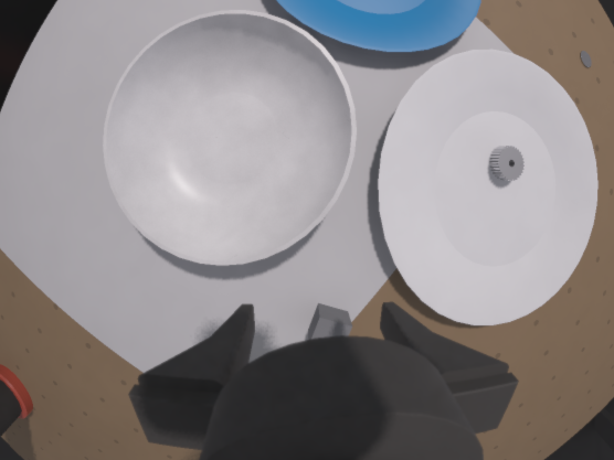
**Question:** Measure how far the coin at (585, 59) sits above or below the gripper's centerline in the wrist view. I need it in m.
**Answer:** up: 0.212

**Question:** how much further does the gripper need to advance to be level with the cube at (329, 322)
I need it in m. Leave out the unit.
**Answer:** 0.074

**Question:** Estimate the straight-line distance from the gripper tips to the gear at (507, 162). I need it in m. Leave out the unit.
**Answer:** 0.196

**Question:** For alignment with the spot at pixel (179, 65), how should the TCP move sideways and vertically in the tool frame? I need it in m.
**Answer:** left: 0.096 / up: 0.148

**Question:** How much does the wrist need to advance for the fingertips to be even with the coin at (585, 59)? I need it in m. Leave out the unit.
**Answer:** 0.101

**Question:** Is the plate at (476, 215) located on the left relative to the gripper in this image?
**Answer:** No

